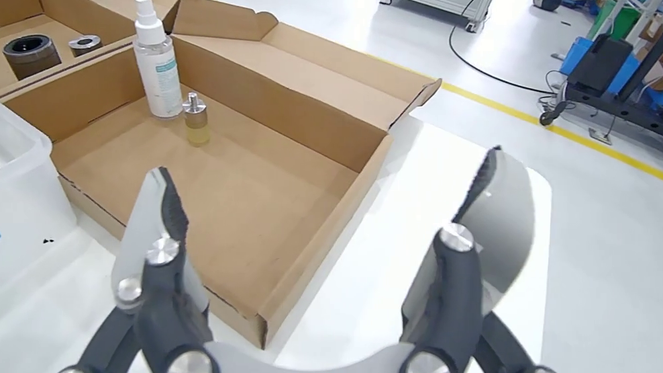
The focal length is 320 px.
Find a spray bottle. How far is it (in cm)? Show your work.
Location: (154, 47)
Edge pixels: (136, 60), (174, 53)
Size in pixels = √((174 - 136)² + (60 - 53)²) = 39 px
True size ≈ 4.0 cm
Distance = focal length · true size / size in pixels = 320 · 4.0 / 39 = 32.8 cm
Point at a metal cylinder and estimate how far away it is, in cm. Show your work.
Location: (31, 54)
Edge pixels: (9, 63), (54, 44)
Size in pixels = √((54 - 9)² + (63 - 44)²) = 49 px
True size ≈ 5.0 cm
Distance = focal length · true size / size in pixels = 320 · 5.0 / 49 = 32.7 cm
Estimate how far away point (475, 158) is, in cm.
42.0
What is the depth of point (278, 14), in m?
2.340
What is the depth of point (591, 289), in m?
1.034
